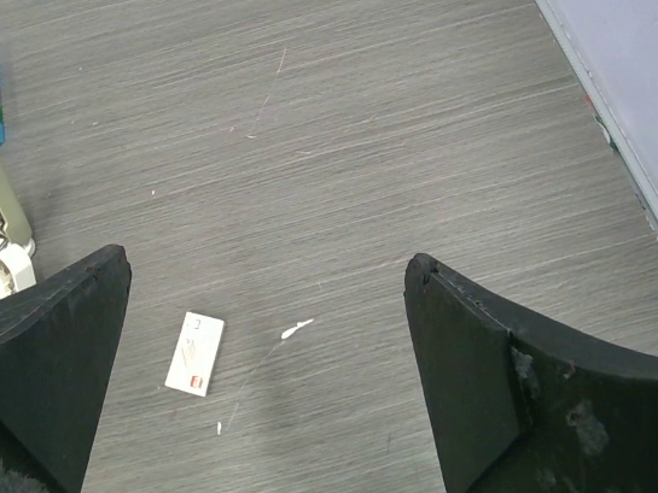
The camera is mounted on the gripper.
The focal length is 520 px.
* **the white red-marked box maximum length (centimeters):** 5
* **the white red-marked box width, estimated (centimeters):** 3
* **the white red-marked box z distance from camera (centimeters):** 37
